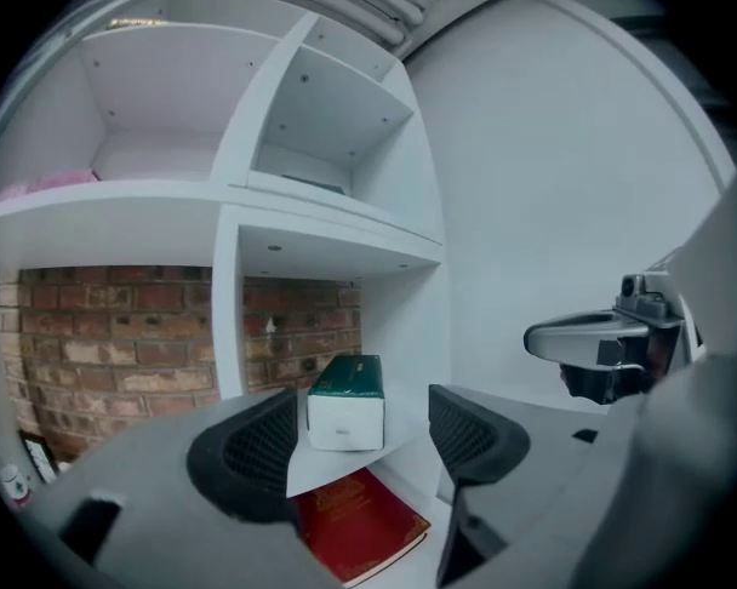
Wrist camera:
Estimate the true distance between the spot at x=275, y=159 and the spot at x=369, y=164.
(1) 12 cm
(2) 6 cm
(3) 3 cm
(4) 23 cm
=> (4)
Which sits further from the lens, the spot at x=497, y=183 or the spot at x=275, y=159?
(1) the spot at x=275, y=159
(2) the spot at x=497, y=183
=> (2)
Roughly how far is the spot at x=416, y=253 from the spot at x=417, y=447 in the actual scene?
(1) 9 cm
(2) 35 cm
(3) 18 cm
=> (2)
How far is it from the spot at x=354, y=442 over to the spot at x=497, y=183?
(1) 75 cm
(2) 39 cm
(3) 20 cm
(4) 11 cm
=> (1)
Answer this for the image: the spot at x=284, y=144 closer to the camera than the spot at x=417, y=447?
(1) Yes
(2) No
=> (2)
